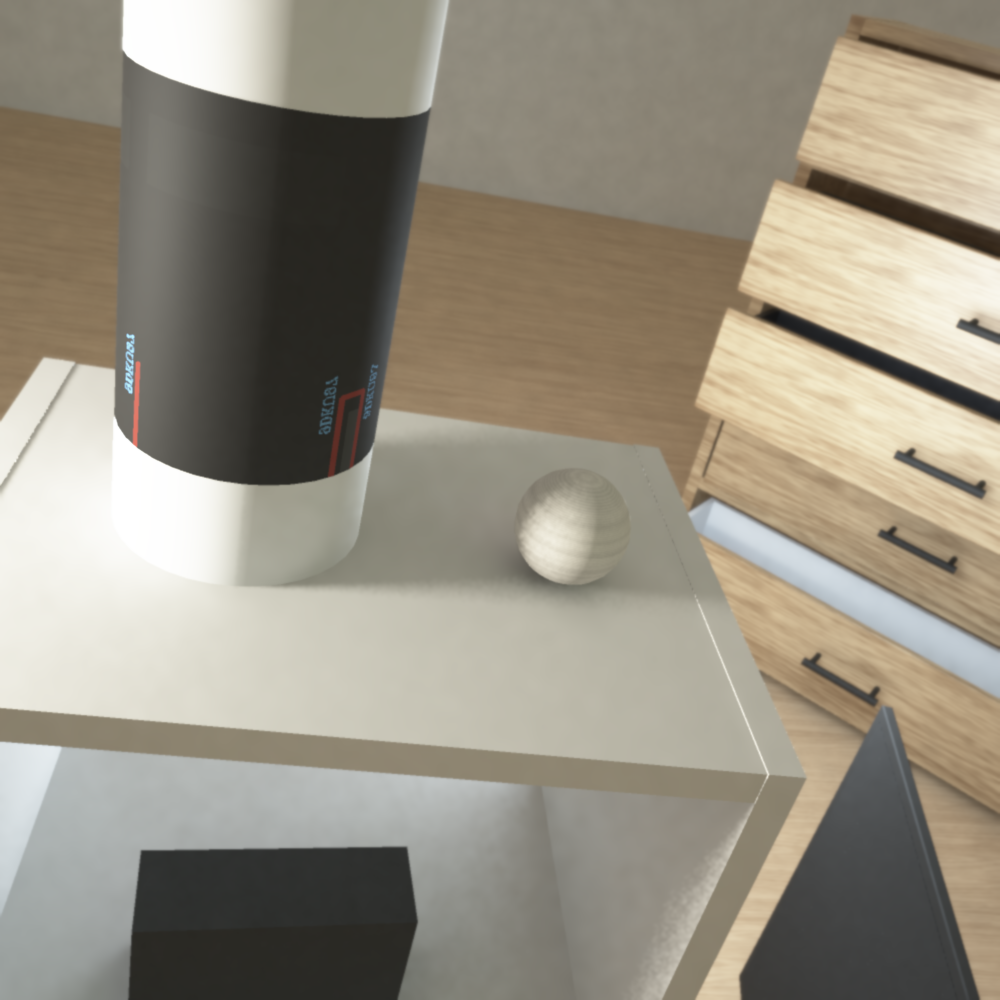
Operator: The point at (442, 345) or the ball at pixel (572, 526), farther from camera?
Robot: point at (442, 345)
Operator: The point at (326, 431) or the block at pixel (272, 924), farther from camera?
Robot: block at pixel (272, 924)
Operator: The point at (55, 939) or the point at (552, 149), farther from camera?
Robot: point at (552, 149)
